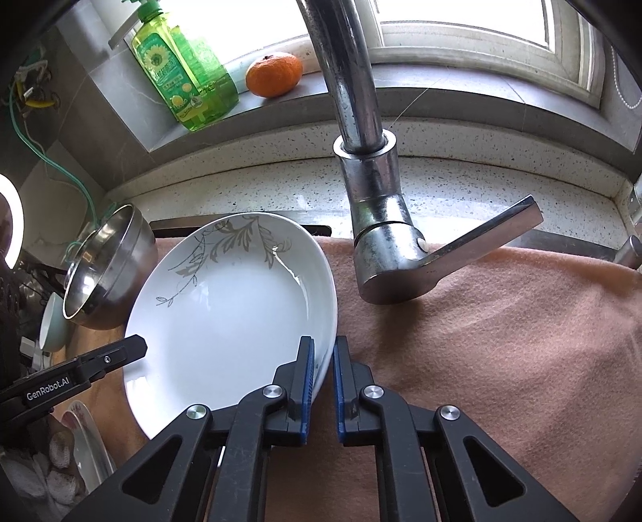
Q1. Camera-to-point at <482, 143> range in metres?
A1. That's 0.197 metres.

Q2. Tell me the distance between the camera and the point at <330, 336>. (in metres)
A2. Its depth is about 0.115 metres.

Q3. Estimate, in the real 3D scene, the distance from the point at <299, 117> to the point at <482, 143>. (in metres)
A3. Somewhere around 0.213 metres.

